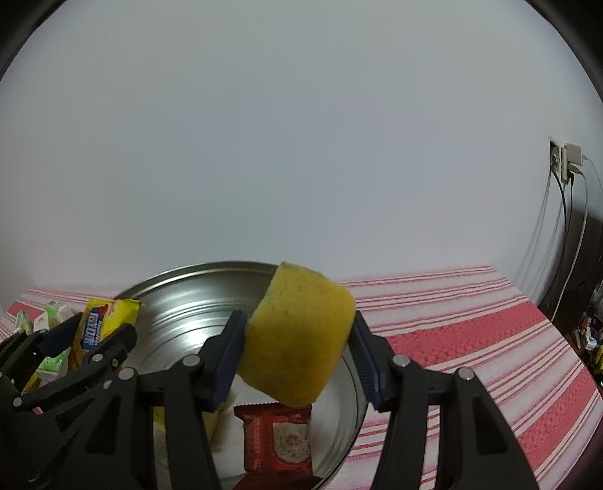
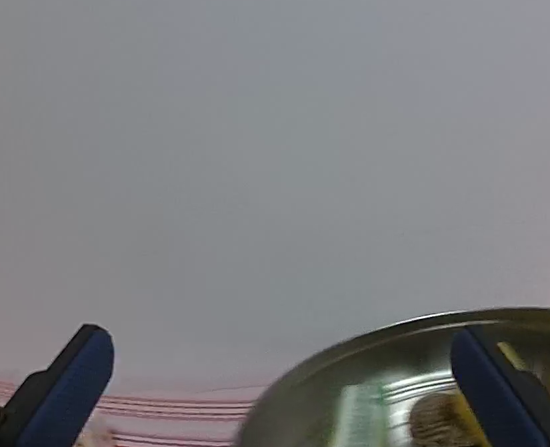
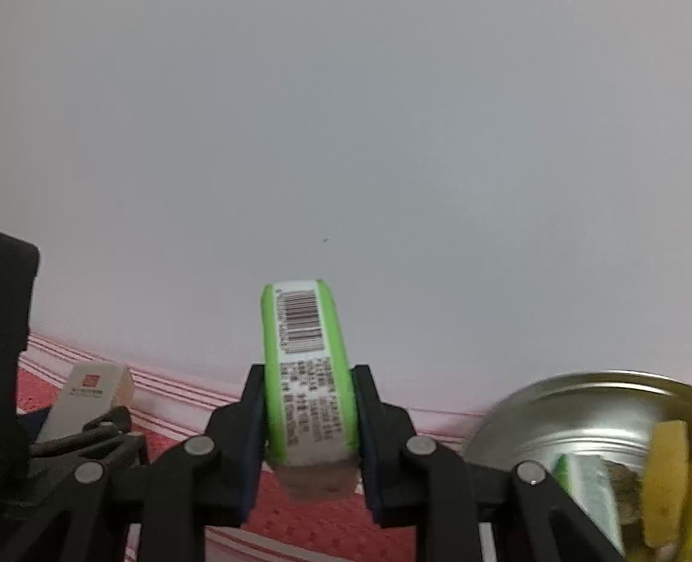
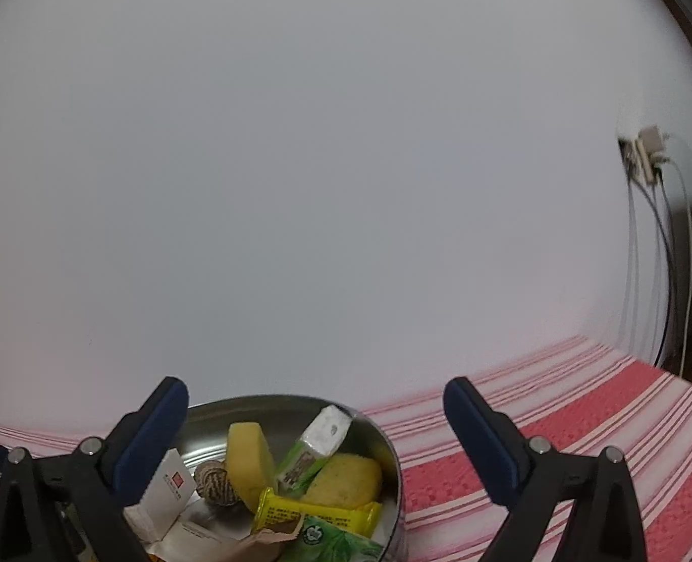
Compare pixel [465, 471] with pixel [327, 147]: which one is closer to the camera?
pixel [465, 471]

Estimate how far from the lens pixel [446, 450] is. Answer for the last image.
approximately 250 mm

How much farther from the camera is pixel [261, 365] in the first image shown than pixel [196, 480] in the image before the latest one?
35 mm

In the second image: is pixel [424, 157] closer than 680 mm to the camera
yes

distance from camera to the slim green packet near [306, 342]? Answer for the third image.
approximately 112 mm

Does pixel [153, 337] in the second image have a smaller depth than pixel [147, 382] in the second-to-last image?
no

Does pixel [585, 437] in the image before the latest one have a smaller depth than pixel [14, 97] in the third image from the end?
yes

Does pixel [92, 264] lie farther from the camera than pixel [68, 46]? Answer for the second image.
yes

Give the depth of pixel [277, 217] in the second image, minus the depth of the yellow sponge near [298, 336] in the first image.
252 mm

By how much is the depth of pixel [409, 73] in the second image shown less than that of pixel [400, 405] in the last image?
54 mm

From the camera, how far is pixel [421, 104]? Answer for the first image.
approximately 239 mm

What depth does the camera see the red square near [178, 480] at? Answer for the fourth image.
approximately 189 mm

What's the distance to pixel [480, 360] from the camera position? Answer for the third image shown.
approximately 341 mm

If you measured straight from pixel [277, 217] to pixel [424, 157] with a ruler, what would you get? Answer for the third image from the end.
approximately 135 mm

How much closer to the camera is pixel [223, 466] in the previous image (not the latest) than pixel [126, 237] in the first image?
243 mm

